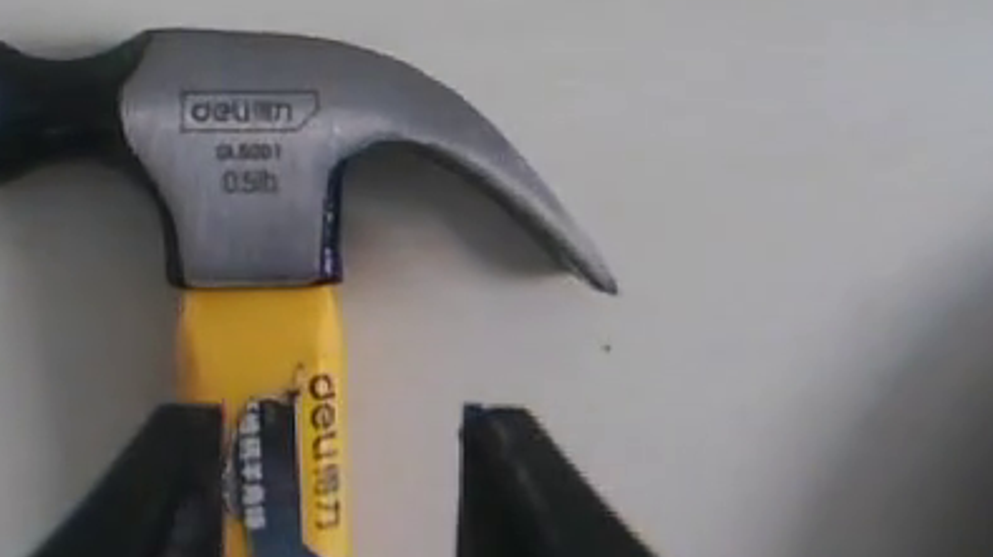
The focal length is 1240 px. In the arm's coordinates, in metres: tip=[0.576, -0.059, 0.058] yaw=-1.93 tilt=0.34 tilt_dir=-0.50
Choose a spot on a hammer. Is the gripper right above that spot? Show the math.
Hammer: pixel (238, 127)
Going straight down, the gripper lands at: (326, 370)
Offset right in the picture ≈ -0.013 m
Offset up in the picture ≈ 0.036 m
Picture right, in the arm's axes = (cos(yaw), sin(yaw)) = (cos(-1.93), sin(-1.93)) = (-0.352, -0.936)
Picture up, in the arm's axes = (-sin(yaw), cos(yaw)) = (0.936, -0.352)
Move = offset right × picture right + offset up × picture up = -0.013 × (-0.352, -0.936) + 0.036 × (0.936, -0.352) = (0.038, -0.001) m
New position = tip + move = (0.576, -0.059) + (0.038, -0.001) = (0.614, -0.060) m
Length of the move = √(0.038² + (-0.001)²) = 0.038 m
Lined up (within 0.02 m)? 0.038 ≥ 0.02, so no
